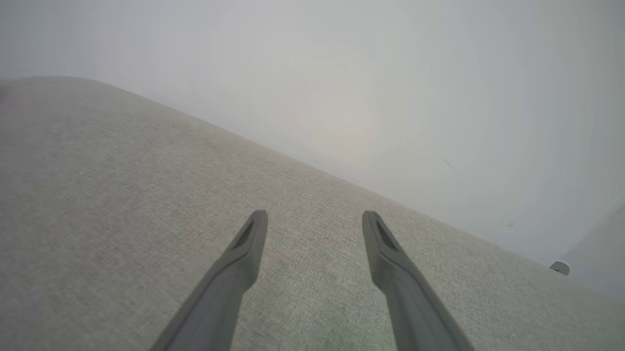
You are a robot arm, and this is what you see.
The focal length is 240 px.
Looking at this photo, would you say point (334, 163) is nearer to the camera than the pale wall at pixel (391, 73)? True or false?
False.
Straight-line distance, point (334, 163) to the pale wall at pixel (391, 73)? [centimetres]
18.5 cm.
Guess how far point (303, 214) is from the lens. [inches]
8.5 in.
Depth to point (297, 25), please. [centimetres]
38.3 cm.
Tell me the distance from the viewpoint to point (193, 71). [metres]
0.505 m.
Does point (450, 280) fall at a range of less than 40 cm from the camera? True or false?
True.
